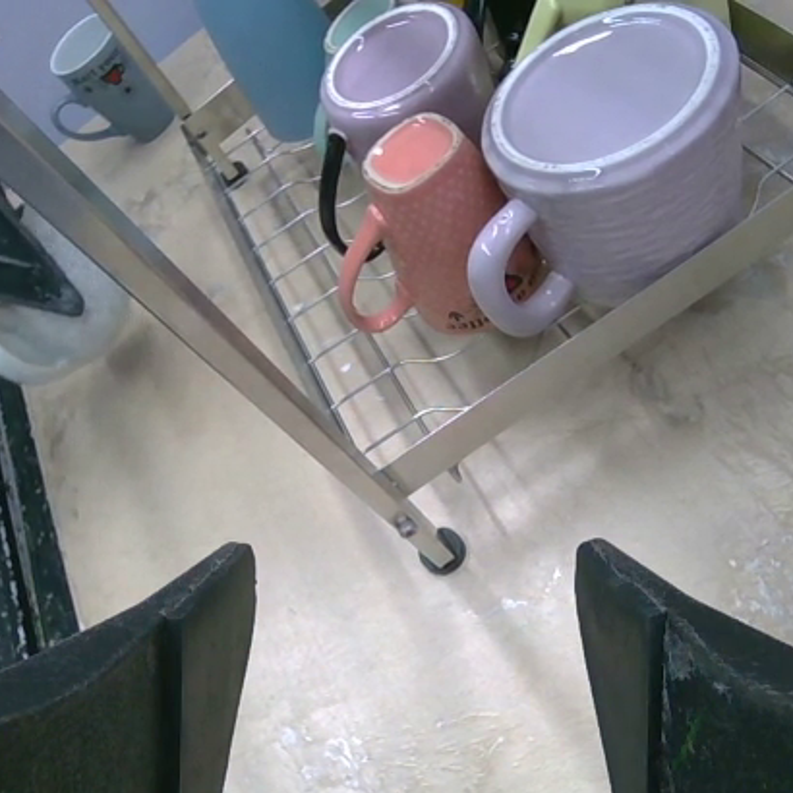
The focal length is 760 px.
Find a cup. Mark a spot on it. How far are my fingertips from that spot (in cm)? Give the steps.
Where the fingertips would meet: pixel (413, 555), depth ≈ 15.0 cm
Cup: pixel (610, 130), depth ≈ 28.8 cm
Ahead = object depth − fingertip depth = 28.8 − 15.0 = 13.8 cm
Right of the fingertips ≈ 7.4 cm
Down from the fingertips ≈ -14.7 cm
Total distance = √(ahead² + right² + down²) = √(13.8² + 7.4² + (-14.7)²) = 21.5 cm
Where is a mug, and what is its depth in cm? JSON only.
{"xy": [89, 62], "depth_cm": 60.4}
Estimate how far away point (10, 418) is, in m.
0.597
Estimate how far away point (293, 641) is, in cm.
40.8
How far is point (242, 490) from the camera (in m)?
0.467
